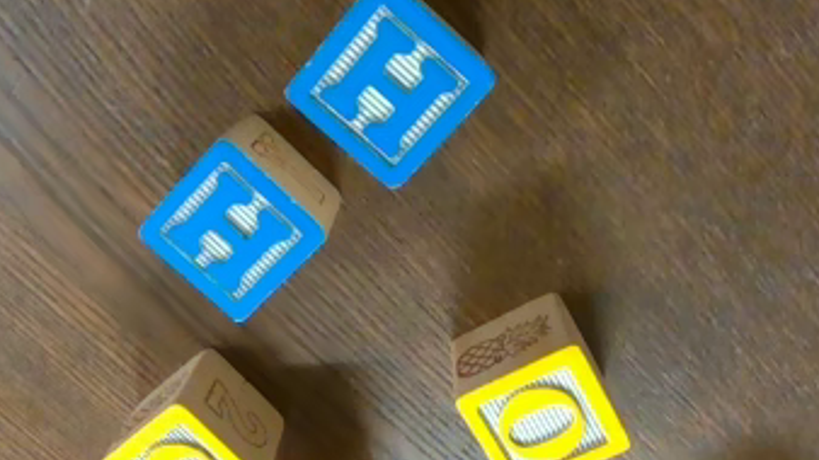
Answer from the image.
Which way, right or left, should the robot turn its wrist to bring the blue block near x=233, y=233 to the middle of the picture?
left
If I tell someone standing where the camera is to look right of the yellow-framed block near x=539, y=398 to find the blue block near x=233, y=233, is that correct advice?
no
